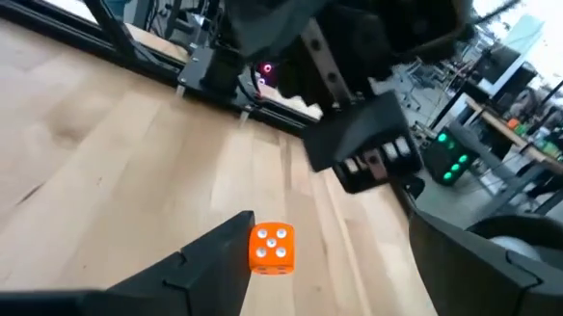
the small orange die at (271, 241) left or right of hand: Left.
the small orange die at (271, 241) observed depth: 0.098 m.
